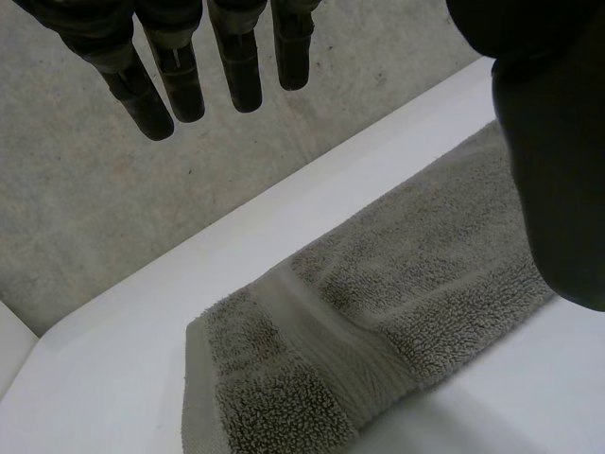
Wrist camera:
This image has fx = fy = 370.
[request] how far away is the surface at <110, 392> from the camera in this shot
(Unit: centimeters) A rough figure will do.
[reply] 33
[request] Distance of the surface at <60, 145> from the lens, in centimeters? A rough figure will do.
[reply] 57
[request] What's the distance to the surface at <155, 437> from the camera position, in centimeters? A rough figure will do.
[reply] 25
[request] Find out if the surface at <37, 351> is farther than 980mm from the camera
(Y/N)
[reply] N
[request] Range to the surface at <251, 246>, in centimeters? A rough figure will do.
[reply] 48
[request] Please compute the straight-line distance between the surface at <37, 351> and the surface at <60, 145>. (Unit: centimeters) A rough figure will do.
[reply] 31
